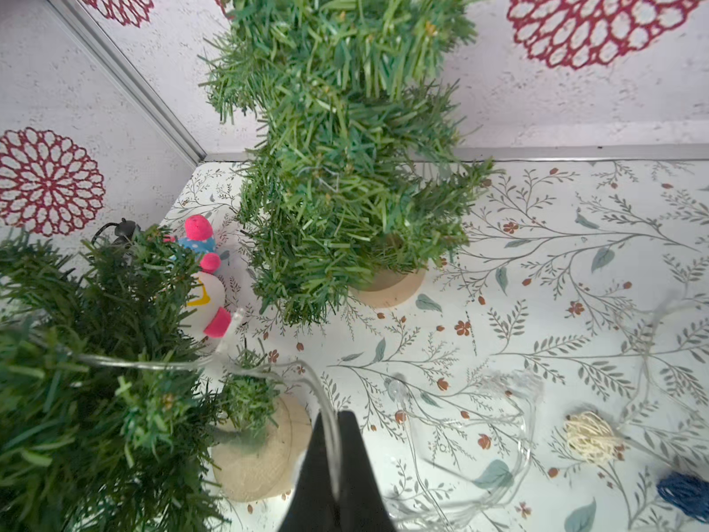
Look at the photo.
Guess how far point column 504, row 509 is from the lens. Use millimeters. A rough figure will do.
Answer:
Roughly 262 mm.
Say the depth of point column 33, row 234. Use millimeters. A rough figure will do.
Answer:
Roughly 478 mm.
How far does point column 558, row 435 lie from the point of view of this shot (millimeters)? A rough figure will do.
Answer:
Roughly 273 mm.
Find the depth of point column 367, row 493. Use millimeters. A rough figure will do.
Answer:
Roughly 64 mm.
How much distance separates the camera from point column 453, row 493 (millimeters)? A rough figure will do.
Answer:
Roughly 275 mm.
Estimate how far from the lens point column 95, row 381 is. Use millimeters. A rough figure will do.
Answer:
Roughly 120 mm.
